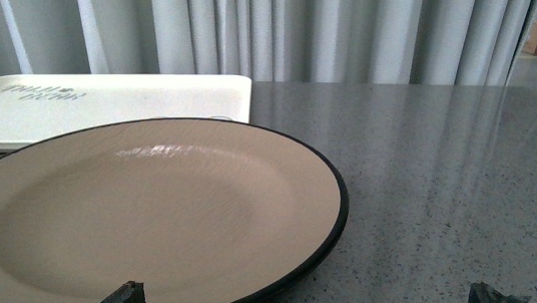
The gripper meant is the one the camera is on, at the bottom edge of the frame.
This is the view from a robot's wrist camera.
<question>Is the plate @ (210, 212) to your left, gripper-wise?</question>
<answer>Yes</answer>
<question>Is the gripper going to be short of the plate @ (210, 212) even after moving 14 inches in the direction it points?</question>
<answer>No</answer>
